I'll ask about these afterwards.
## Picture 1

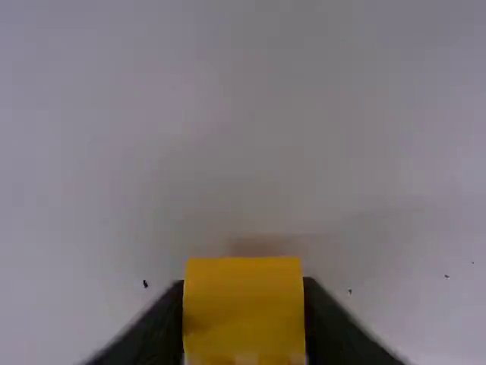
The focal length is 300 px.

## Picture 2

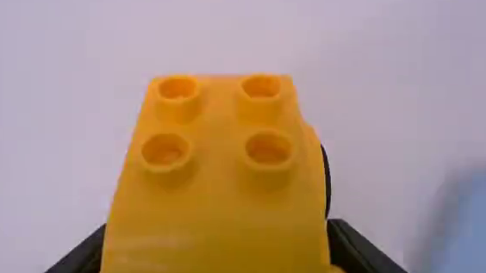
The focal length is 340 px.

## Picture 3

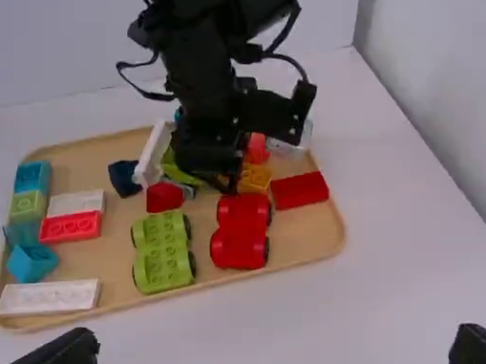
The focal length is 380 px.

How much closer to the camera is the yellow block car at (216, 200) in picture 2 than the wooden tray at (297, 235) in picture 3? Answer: 371 millimeters.
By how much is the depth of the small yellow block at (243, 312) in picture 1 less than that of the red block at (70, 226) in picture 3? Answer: 358 millimeters.
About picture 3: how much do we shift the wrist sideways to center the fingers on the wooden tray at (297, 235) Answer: Right 24 millimeters.
